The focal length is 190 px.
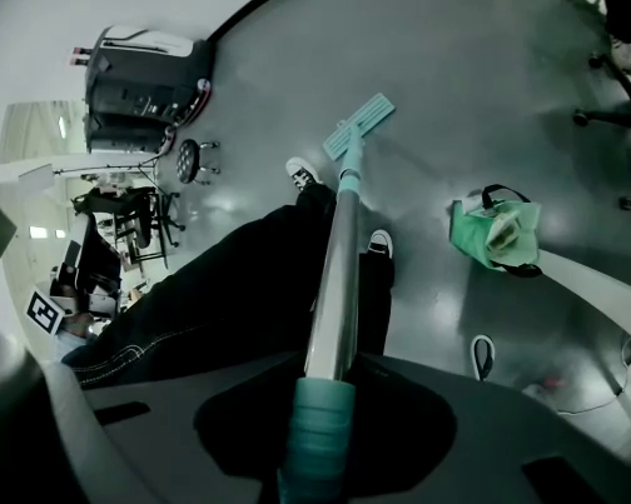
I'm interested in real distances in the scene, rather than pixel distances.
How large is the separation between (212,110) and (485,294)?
217.8cm

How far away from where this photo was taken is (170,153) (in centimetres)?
184.0

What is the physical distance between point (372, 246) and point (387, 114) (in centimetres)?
57.0

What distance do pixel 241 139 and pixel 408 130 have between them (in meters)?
1.048

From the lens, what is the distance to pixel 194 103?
1.249 metres

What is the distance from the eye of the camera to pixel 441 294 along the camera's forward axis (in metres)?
0.682

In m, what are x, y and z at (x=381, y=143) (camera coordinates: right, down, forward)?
(0.270, -0.461, 0.704)

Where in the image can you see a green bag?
(500,231)

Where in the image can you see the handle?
(338, 260)

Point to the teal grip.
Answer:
(314,435)

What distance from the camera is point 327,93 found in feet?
2.552

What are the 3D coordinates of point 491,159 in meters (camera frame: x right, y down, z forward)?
(0.635, -0.347, 0.487)

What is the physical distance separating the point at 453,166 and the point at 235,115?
54.48 inches

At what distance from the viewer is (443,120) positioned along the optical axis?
21.55 inches

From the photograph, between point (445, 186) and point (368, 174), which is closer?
point (445, 186)

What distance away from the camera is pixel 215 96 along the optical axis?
1235 millimetres

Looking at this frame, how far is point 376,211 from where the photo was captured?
2.550 feet

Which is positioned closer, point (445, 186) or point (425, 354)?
point (445, 186)

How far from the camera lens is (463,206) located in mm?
524

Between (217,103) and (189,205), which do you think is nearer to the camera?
(217,103)
